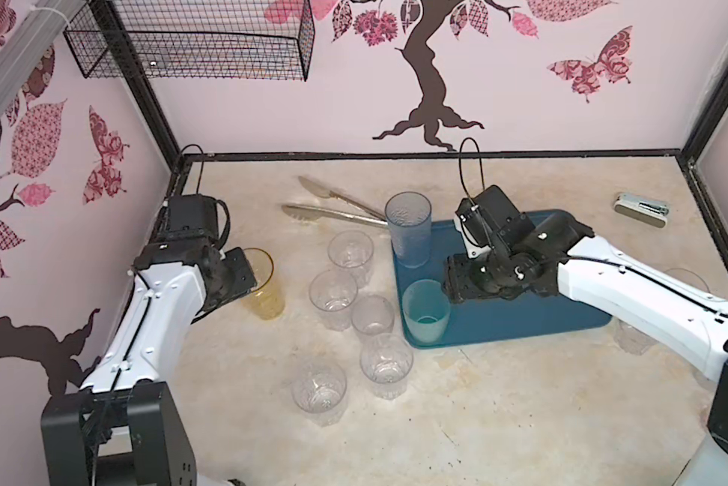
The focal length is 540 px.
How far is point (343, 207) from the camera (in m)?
1.137
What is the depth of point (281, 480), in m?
0.812
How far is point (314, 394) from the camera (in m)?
0.881
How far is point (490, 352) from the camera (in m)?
0.939
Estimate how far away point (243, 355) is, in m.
0.937
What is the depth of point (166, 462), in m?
0.435
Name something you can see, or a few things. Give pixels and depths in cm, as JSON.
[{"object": "tall frosted blue cup", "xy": [409, 213], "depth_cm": 101.2}, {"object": "small white black device", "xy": [654, 213], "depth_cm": 110.7}, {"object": "clear ribbed short glass", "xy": [319, 388], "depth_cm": 88.6}, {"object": "black wire basket", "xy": [255, 34], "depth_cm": 82.2}, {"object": "metal tongs", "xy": [341, 206], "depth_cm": 113.7}]
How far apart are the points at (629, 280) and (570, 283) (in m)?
0.062
